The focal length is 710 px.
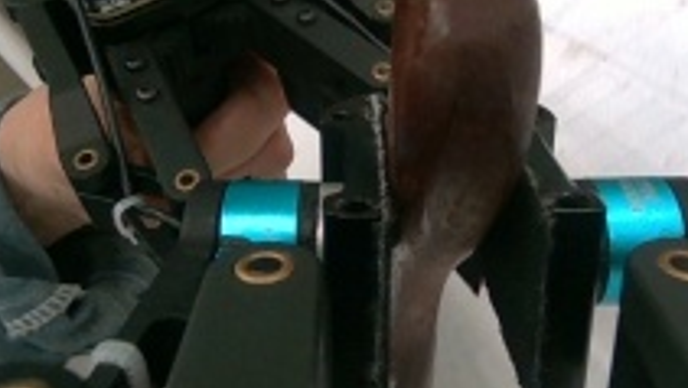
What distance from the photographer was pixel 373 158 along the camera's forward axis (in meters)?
0.089

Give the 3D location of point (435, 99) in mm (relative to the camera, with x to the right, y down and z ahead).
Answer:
(10, -11, 80)

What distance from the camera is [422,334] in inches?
4.52

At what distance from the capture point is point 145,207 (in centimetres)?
14.3

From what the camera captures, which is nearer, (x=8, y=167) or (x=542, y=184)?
(x=542, y=184)

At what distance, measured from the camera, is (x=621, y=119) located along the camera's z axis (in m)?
0.289

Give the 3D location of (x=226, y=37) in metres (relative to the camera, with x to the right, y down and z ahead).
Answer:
(-0.030, -0.041, 0.182)

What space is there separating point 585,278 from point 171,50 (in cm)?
12.4

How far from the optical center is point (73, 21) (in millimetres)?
172

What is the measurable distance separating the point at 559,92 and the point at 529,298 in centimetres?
25.9

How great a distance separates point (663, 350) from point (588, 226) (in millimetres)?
18

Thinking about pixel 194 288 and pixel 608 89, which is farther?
pixel 608 89

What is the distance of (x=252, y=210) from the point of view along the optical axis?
84mm

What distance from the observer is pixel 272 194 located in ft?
0.285

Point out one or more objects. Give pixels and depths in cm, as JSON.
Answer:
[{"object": "spoon", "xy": [458, 63], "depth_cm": 7.7}]

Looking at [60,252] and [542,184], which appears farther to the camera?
[60,252]

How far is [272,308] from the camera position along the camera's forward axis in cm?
6.6

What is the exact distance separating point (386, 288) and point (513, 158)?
0.072 feet
